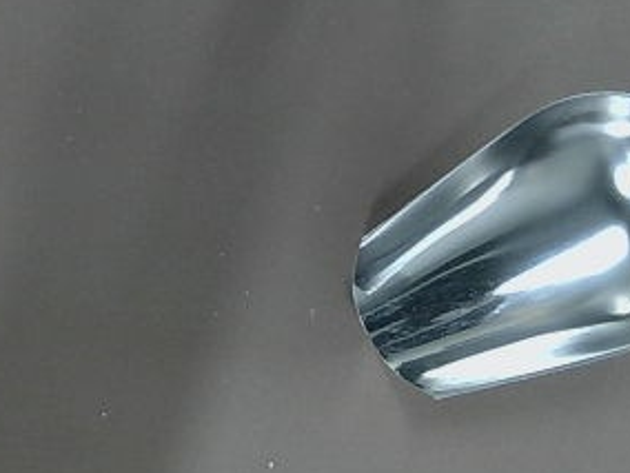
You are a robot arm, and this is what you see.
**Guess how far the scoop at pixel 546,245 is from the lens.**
approximately 39 centimeters

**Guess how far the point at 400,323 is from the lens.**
approximately 41 centimeters

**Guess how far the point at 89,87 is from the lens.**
approximately 42 centimeters

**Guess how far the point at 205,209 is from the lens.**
approximately 42 centimeters

